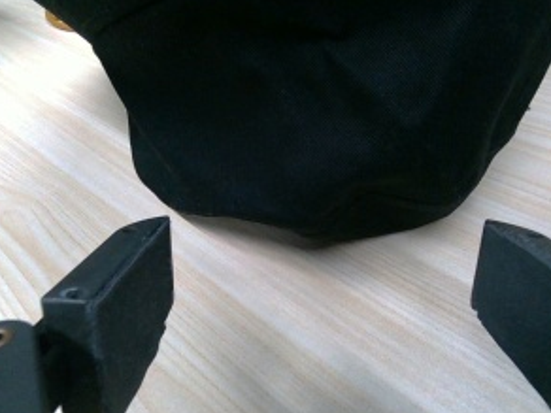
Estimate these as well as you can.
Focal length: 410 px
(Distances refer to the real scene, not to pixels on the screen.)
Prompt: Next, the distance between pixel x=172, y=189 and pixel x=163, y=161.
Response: 1.7 cm

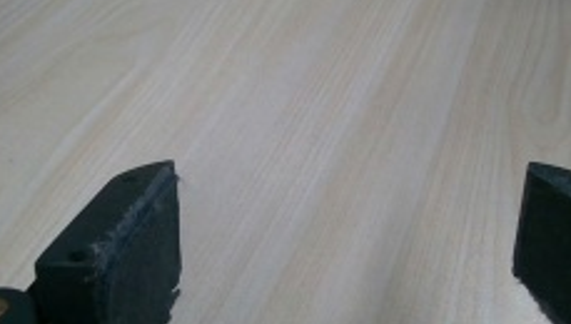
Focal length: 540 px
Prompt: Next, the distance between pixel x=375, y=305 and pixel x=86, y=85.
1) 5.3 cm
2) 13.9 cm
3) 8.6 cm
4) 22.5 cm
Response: 2

